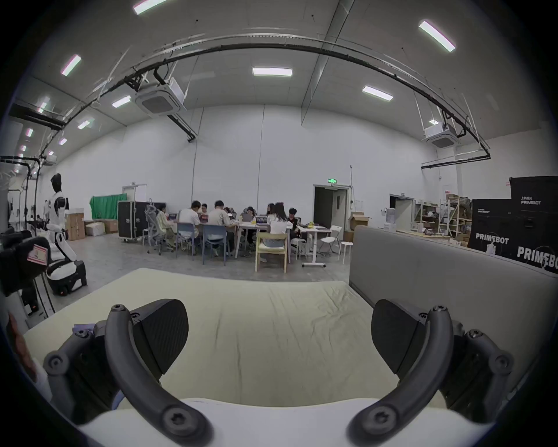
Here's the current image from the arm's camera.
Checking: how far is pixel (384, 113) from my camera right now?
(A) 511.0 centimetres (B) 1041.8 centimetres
A

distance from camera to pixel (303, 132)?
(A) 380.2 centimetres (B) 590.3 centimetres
B

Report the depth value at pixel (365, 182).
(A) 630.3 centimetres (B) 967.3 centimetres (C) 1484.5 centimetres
A

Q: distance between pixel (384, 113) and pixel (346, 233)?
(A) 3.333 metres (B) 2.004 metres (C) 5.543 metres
C

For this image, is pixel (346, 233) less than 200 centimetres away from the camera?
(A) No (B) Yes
A

